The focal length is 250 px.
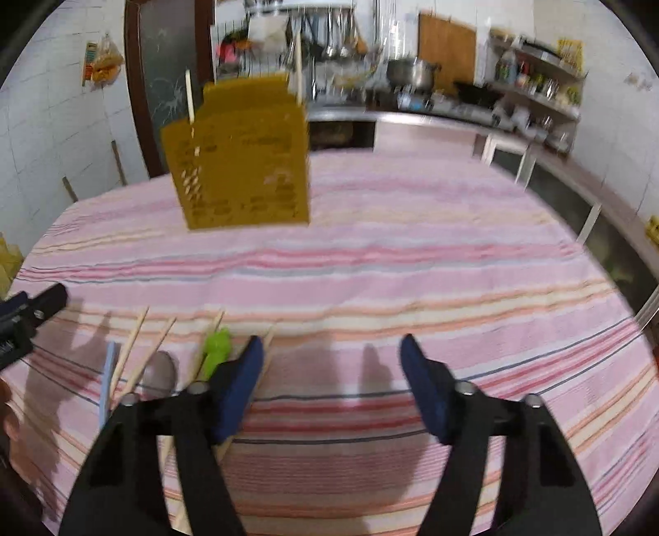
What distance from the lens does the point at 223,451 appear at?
0.110 meters

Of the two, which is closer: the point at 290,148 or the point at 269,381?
the point at 269,381

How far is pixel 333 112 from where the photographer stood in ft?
2.796

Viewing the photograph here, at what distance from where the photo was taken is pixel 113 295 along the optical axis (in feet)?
0.640

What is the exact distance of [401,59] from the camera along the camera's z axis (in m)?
0.847

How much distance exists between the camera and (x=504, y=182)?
1.186ft

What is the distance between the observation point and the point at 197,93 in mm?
1108

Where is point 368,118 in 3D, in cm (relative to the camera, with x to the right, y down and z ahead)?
(15.0, -60.8, 87.5)

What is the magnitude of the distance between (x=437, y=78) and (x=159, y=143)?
1878 millimetres

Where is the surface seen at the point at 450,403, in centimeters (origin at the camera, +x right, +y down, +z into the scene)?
(3.9, 4.3, 6.8)

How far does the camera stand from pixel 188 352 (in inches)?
6.20

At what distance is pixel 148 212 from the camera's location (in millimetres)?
310

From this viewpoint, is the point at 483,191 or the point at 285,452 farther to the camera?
the point at 483,191

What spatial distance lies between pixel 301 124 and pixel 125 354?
254mm

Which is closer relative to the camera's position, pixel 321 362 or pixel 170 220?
pixel 321 362

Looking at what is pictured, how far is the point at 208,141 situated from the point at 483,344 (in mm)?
297

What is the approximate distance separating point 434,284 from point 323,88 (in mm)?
1417
